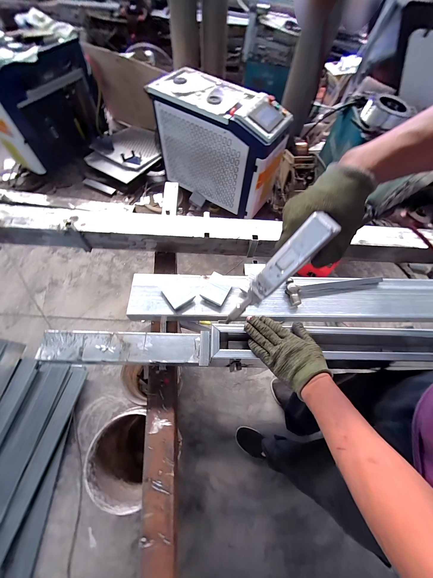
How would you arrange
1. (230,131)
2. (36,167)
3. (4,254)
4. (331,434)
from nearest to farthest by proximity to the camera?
1. (331,434)
2. (230,131)
3. (4,254)
4. (36,167)

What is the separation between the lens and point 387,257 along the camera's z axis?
0.85m

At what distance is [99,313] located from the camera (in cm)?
136.9

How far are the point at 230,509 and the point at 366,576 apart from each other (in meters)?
0.60

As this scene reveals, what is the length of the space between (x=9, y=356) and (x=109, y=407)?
911mm

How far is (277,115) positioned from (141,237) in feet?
3.92

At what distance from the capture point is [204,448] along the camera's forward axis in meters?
1.09

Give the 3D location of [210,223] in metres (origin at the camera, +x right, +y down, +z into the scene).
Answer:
(-0.022, -0.240, 0.778)

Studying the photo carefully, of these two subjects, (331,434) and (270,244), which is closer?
(331,434)

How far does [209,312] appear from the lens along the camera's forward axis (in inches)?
26.14

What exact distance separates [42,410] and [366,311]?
1656 millimetres

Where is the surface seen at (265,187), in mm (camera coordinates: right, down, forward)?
(375, -770, 1630)

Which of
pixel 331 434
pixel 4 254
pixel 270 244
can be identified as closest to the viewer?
pixel 331 434

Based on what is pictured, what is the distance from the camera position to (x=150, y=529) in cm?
50.1

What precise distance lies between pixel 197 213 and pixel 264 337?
1535 millimetres

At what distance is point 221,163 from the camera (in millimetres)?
1428

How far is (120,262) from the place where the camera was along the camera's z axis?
5.063 feet

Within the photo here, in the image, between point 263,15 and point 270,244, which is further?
point 263,15

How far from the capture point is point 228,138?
1276 millimetres

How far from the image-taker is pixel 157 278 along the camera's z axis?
0.70 m

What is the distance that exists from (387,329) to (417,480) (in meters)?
0.36

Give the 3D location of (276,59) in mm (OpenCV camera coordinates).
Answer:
(481, -1827, 1707)

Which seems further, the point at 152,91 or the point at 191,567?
the point at 152,91
